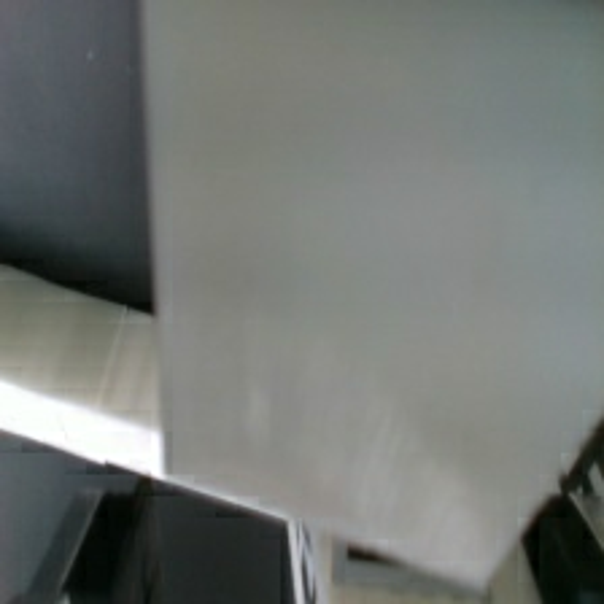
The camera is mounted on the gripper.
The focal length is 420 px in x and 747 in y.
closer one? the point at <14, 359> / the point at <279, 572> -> point at <14, 359>
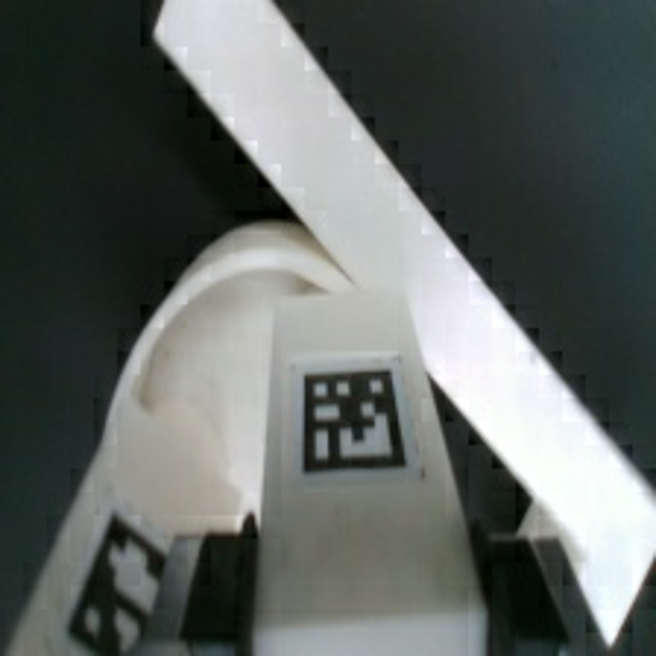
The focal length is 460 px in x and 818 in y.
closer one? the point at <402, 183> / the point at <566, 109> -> point at <402, 183>
